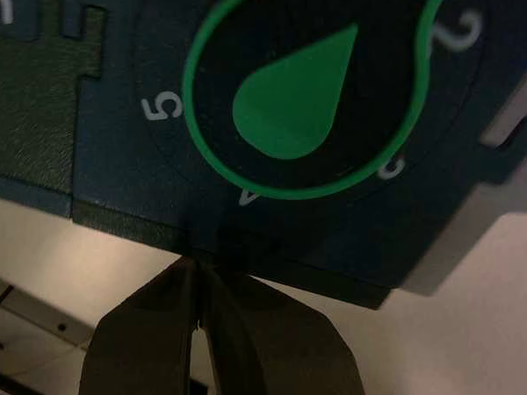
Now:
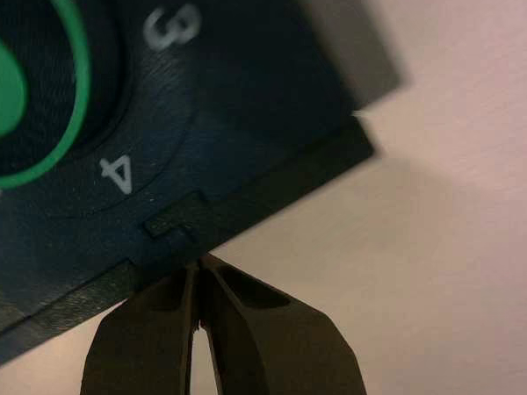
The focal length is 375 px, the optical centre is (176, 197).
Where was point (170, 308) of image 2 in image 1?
on the gripper
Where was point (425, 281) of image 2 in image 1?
out of view
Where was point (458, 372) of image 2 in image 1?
out of view
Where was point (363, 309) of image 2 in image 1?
out of view
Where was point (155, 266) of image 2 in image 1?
moved
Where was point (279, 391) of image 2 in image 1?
on the gripper
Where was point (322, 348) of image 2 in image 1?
on the gripper
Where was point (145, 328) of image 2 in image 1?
on the gripper
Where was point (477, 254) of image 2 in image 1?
out of view
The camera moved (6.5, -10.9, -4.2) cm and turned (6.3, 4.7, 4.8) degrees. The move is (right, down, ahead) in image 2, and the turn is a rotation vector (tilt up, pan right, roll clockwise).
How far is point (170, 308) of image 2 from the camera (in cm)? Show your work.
Match in image 1: it moves with the camera, so can't triangulate
Estimated depth ≈ 8.9 cm
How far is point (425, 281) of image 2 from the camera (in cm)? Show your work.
Match in image 1: out of view, so can't triangulate
Estimated depth ≈ 18.8 cm
